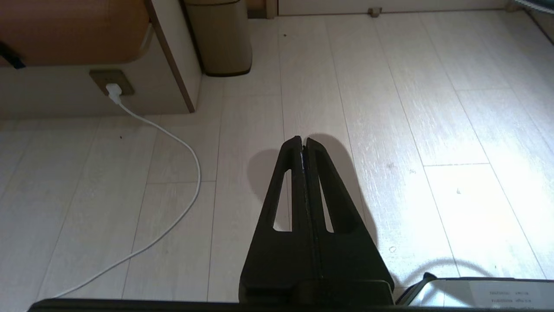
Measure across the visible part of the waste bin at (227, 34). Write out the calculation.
Real size ≈ 16.4 cm
Endpoints: (195, 39), (248, 32)
Size in the image = √((248 - 195)² + (39 - 32)²) = 53 px
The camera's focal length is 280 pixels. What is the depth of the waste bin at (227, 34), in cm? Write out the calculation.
Distance from the camera = focal length × real size / size in the image = 280 × 16.4 / 53 = 86.6 cm
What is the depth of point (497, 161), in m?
0.808
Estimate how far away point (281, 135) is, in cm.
86.4
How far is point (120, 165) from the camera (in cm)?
81.7
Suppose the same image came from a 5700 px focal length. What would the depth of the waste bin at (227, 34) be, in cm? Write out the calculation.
Distance from the camera = focal length × real size / size in the image = 5700 × 16.4 / 53 = 1763.8 cm
